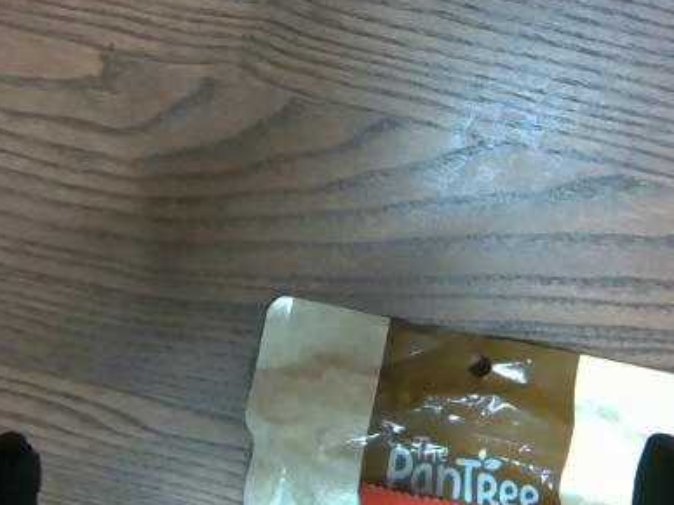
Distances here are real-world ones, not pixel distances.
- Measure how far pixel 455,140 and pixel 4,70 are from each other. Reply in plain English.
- Pixel 455,140 and pixel 4,70 are 15.6 centimeters apart.
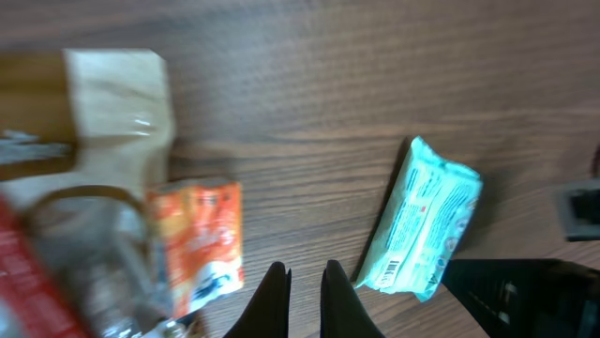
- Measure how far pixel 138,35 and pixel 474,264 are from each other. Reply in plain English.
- Pixel 138,35 and pixel 474,264 are 28.2 centimeters apart.
